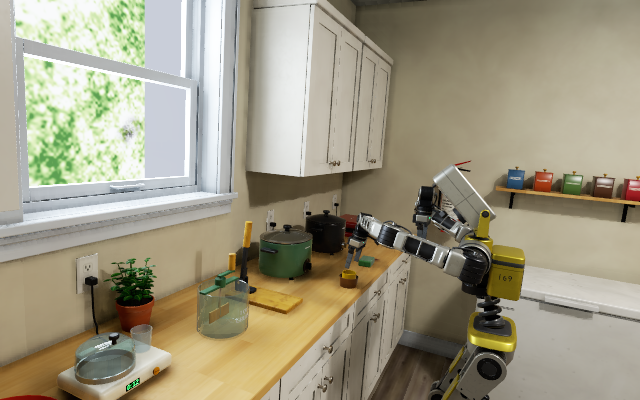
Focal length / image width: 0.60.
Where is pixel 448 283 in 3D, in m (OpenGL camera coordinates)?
(0.970, -0.631, -2.924)

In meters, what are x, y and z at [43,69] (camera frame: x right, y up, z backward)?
(-3.286, 1.551, -4.602)

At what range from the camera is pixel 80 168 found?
5193 mm

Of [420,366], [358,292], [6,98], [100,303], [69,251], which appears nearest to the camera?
[6,98]

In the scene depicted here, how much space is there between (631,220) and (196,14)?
108.08 inches

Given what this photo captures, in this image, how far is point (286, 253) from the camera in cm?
178.9

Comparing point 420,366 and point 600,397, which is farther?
point 420,366

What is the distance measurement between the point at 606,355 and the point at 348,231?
61.90 inches

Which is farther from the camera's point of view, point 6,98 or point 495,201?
point 495,201

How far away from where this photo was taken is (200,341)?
4.042ft

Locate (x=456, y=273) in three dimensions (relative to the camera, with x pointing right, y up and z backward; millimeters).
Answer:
(460, -248, -1304)

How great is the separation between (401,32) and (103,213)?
2.458m

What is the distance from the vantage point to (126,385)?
94.6cm

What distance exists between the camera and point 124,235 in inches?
52.07

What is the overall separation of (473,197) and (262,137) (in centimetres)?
99.6

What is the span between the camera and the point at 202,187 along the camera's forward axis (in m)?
1.783

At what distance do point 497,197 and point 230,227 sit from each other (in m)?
1.884

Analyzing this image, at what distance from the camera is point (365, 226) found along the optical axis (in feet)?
5.365

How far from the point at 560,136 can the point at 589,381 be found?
1.462 metres

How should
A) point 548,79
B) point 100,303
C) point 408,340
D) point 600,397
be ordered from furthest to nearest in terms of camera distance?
point 408,340 > point 548,79 > point 600,397 > point 100,303

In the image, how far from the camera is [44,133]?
15.417ft

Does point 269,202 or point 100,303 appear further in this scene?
point 269,202

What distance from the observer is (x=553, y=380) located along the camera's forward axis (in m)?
2.127
